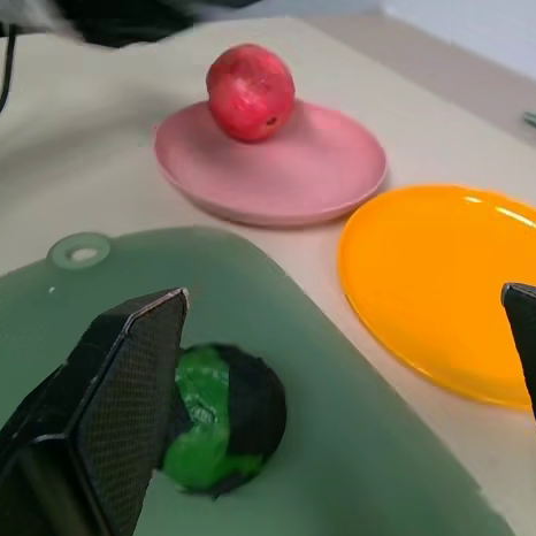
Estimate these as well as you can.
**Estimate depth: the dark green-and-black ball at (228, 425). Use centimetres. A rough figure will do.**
17 centimetres

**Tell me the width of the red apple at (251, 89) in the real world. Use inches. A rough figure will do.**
3 inches

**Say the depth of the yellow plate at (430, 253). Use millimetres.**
345 millimetres

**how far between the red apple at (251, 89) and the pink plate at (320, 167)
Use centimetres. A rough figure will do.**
9 centimetres

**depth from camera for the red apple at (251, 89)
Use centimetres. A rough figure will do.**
38 centimetres

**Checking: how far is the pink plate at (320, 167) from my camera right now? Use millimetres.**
418 millimetres

